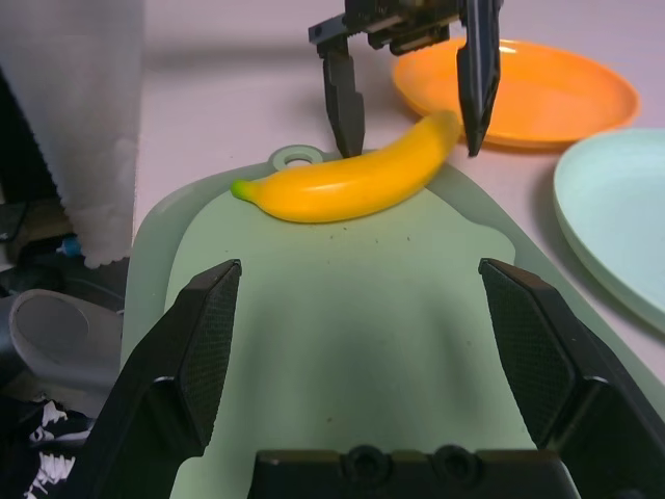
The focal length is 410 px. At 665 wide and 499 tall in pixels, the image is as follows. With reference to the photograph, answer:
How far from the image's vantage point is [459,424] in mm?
159

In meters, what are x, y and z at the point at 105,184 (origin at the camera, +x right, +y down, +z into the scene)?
(-0.620, -0.181, 1.138)

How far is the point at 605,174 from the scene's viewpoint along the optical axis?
26.3 cm

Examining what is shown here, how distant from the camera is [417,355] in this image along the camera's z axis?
0.589 feet

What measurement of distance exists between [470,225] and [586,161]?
3.89 inches

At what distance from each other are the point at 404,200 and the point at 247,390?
0.145 meters

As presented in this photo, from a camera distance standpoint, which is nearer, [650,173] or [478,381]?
[478,381]

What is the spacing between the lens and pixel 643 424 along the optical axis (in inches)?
2.64

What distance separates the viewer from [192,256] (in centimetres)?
21.6

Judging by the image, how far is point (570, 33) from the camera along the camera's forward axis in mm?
464

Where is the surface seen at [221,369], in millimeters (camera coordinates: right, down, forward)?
(-27, 31, 104)

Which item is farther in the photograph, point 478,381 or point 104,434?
point 478,381

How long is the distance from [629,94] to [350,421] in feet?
1.102

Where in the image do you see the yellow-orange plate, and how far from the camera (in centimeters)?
(541, 87), 35.7 centimeters

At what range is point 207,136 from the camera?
0.994 ft

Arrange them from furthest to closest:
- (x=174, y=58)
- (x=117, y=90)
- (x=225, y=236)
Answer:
(x=117, y=90)
(x=174, y=58)
(x=225, y=236)

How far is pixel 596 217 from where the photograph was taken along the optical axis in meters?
0.235

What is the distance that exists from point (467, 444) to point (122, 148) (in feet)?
3.817
